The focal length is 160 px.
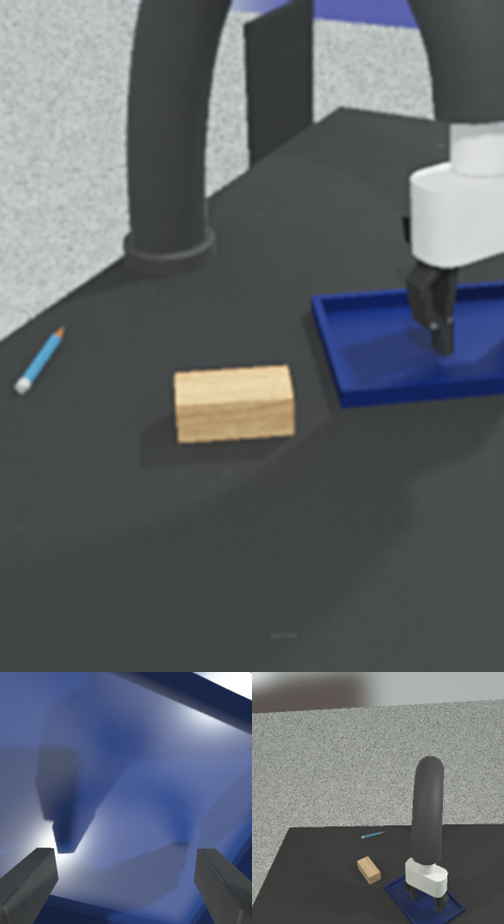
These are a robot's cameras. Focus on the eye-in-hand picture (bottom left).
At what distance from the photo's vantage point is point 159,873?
9.3cm

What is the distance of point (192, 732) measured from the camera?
0.07m

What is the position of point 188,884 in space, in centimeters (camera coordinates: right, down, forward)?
(3.8, 5.2, 9.6)

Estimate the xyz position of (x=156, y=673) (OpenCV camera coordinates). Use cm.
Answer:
(1.2, -4.8, 6.2)

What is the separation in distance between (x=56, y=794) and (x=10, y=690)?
1.77 inches

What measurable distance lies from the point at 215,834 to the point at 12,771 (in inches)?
4.14

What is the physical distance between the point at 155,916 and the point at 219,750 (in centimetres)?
10.6

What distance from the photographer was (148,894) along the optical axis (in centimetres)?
9.8

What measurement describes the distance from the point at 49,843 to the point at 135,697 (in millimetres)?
81

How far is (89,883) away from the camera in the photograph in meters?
0.10

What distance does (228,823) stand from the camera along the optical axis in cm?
8.3

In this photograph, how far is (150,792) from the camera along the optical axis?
7.7 cm

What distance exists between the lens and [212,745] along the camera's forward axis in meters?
0.07

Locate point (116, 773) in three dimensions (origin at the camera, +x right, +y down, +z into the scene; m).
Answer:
(-0.005, -0.012, 0.074)

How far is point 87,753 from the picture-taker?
71mm

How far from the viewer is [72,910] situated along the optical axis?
0.10m

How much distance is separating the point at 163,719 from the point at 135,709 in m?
0.01
